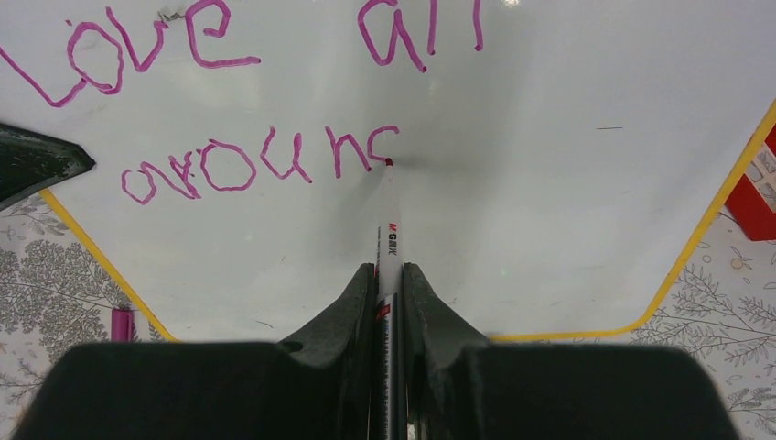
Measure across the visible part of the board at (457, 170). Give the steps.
Physical size ≈ 31.1 cm
Endpoints: (93, 170), (742, 170)
Apparent size = 742 − 93 = 649 px
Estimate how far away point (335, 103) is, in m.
0.16
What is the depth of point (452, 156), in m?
0.18
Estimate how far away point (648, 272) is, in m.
0.24
